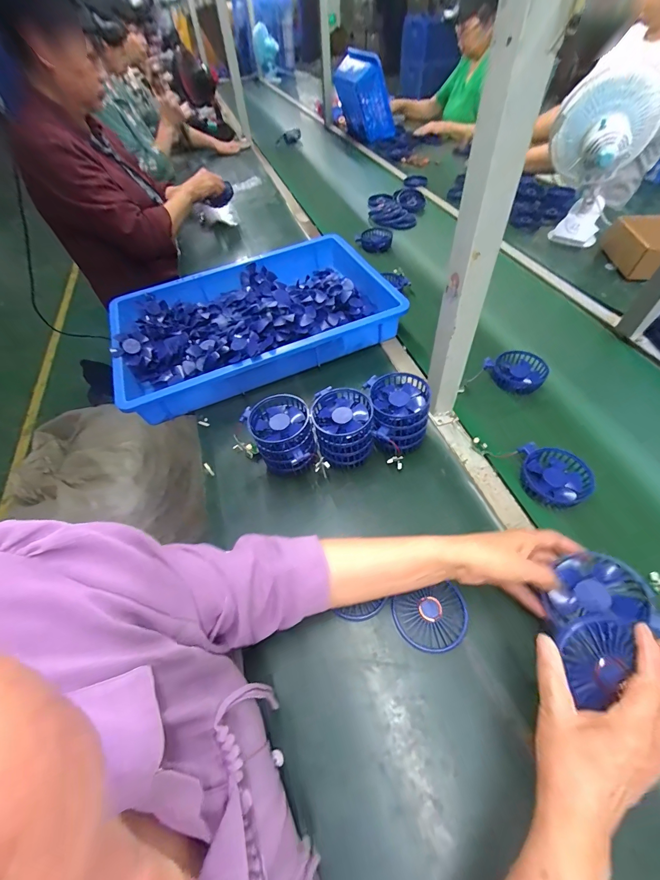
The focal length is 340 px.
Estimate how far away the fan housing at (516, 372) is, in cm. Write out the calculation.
Endpoints: (482, 369), (549, 369)
Actual span ≈ 12.5 cm
Span in the image = 549 - 482 = 67 px
Distance from the camera = focal length · actual span / span in the image = 340 · 12.5 / 67 = 63.4 cm
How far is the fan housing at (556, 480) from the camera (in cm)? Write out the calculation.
Endpoints: (519, 477), (594, 477)
Actual span ≈ 11.1 cm
Span in the image = 594 - 519 = 75 px
Distance from the camera = focal length · actual span / span in the image = 340 · 11.1 / 75 = 50.3 cm
